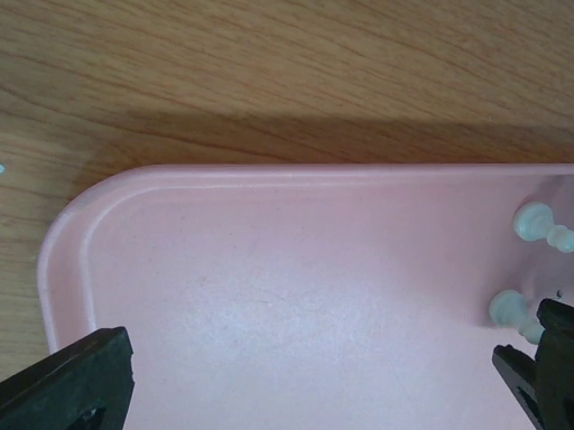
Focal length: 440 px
- the pink tray at column 302, row 305 lateral offset from jaws (cm): 1.2 left
- depth reading for the white pawn at column 533, row 223 (cm): 16.8
- TCP approach offset of the pink tray at column 302, row 305 (cm): 5.6
